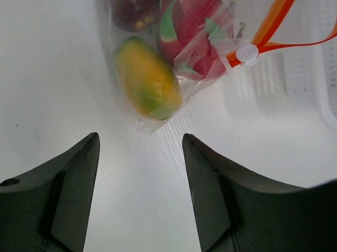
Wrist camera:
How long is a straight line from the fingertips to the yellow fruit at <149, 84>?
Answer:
roughly 12.5 cm
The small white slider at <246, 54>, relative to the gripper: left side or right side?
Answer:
right
